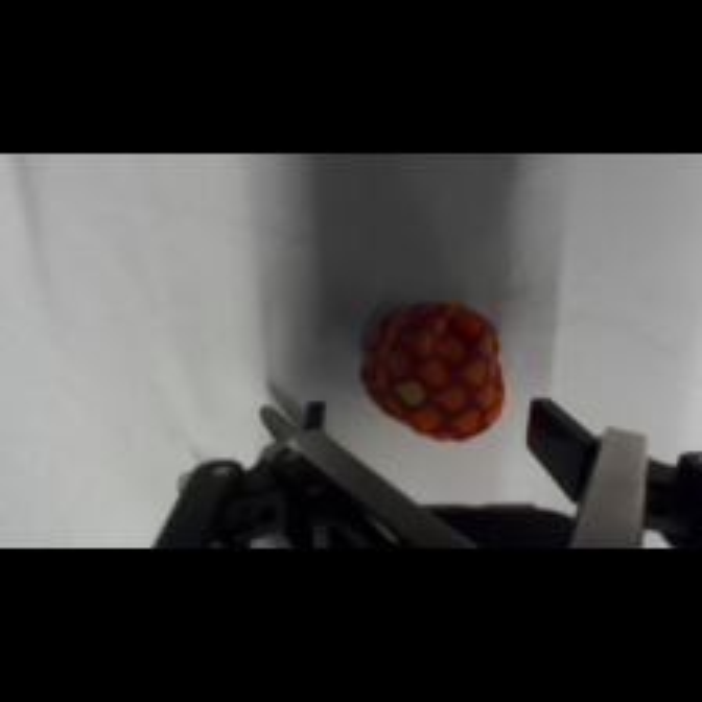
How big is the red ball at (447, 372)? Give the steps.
Physical size ≈ 6.1 cm
Opposite edges: (361, 372), (499, 372)
Apparent size = 499 − 361 = 138 px
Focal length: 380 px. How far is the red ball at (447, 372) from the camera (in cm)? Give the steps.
Depth = focal length × physical size / apparent size = 380 × 6.1 / 138 = 16.8 cm
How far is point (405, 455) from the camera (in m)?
0.218
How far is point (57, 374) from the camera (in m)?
0.206
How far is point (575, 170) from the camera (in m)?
0.188
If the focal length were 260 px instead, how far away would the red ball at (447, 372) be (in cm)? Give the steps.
Depth = focal length × physical size / apparent size = 260 × 6.1 / 138 = 11.5 cm
